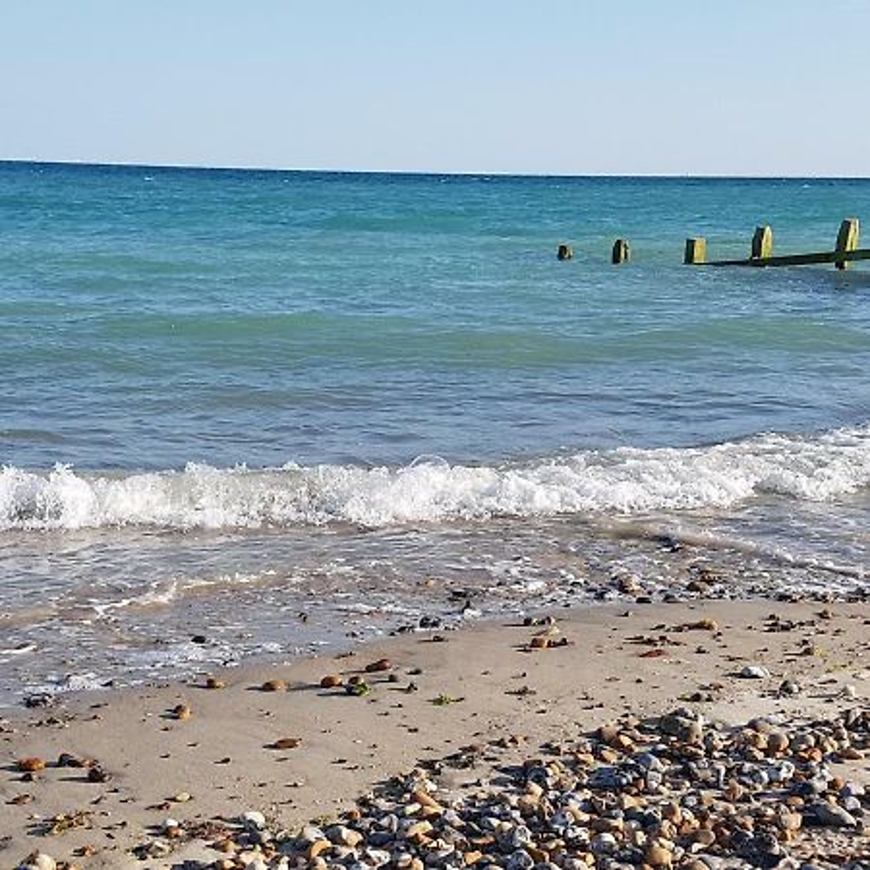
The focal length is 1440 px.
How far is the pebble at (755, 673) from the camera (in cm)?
704.3
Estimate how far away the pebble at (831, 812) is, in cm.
526.2
